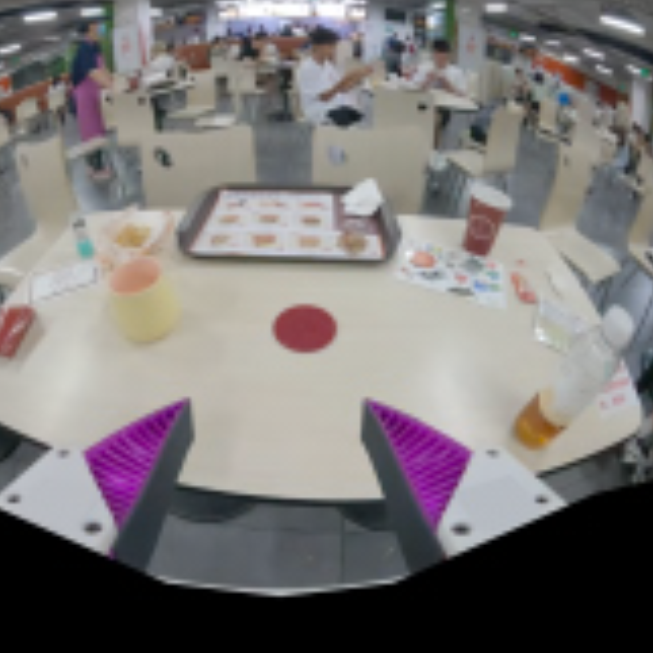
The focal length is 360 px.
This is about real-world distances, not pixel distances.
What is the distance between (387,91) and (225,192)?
1.35 m

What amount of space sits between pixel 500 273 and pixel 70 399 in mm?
758

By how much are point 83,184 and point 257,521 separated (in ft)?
11.22

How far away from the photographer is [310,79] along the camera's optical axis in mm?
2132

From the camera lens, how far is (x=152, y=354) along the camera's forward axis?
45.5 cm

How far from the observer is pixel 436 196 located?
8.990 ft

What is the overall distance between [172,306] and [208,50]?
6.46 m

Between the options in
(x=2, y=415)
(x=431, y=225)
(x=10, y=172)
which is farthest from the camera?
(x=10, y=172)

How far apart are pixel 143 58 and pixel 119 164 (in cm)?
403.0

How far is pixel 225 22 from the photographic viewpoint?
509.6 centimetres

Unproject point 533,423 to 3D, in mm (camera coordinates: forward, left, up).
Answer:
(371, -259, -129)

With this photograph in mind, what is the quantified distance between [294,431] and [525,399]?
0.32 metres

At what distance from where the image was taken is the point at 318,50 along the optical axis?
1985 mm

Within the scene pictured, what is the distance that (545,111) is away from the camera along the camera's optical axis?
3.47 m

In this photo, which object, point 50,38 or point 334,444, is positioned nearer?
point 334,444

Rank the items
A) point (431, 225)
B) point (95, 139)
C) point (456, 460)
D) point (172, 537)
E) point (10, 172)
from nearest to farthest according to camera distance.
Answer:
point (456, 460) < point (431, 225) < point (172, 537) < point (95, 139) < point (10, 172)

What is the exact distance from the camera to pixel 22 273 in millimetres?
1002

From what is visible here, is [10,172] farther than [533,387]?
Yes

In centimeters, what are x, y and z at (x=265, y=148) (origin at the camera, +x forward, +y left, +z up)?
(318.9, 58.0, 177.4)

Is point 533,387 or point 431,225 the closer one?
point 533,387

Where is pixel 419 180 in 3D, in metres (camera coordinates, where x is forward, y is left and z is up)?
(0.987, -0.295, 0.430)

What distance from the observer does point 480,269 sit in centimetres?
64.0

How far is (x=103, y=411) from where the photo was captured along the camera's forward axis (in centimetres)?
38.1
